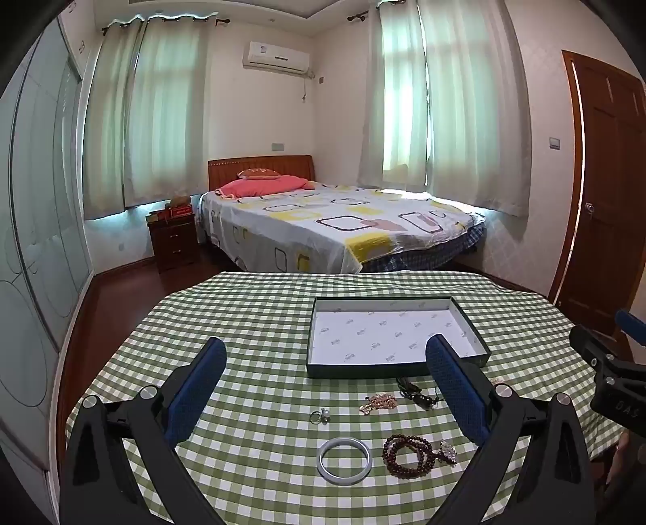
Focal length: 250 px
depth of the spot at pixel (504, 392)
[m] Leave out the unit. 0.06
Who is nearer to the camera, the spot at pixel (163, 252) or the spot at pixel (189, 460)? spot at pixel (189, 460)
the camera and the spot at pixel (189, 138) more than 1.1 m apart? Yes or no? Yes
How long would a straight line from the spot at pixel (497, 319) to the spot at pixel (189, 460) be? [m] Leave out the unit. 0.68
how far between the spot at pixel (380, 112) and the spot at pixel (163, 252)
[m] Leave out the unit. 2.38
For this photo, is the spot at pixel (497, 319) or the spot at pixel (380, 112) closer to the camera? spot at pixel (497, 319)
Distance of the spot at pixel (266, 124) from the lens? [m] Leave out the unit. 2.51
